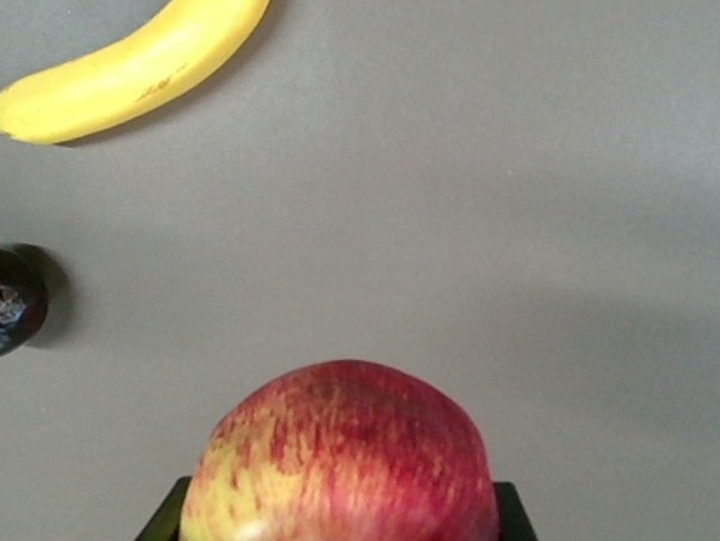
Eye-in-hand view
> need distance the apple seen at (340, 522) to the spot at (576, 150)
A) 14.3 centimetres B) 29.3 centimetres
B
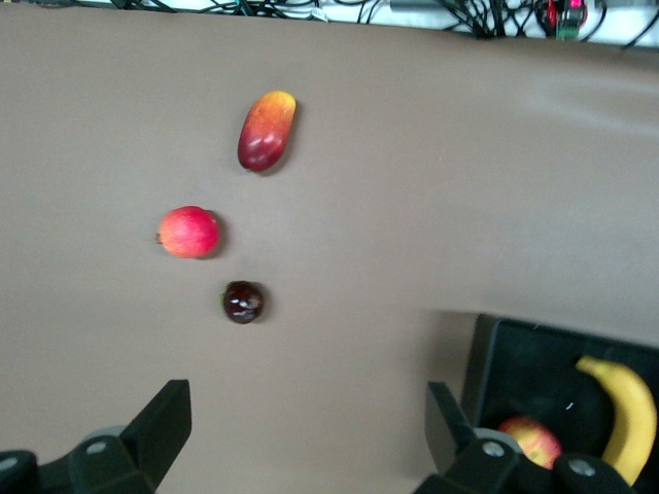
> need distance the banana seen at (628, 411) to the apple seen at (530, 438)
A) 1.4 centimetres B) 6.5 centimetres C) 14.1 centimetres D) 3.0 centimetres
C
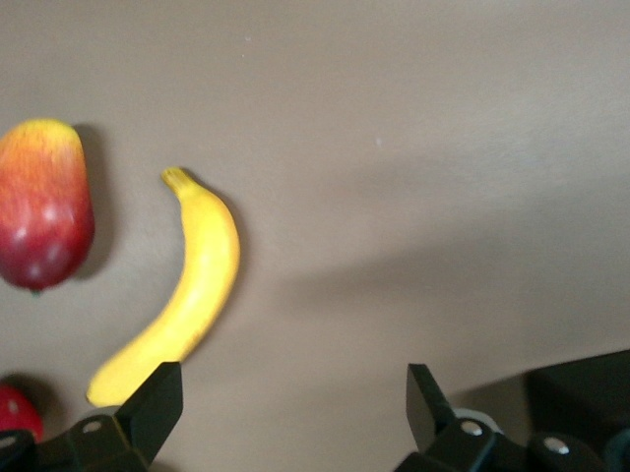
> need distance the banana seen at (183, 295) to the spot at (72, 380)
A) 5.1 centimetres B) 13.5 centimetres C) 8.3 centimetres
B
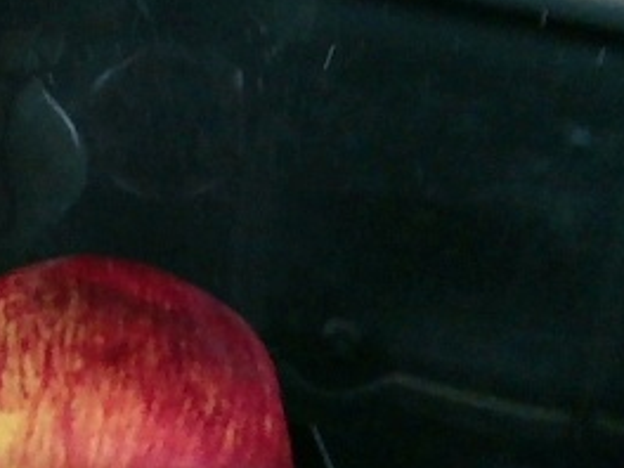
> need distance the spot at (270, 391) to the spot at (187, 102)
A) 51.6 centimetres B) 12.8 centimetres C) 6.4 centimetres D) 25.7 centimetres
B
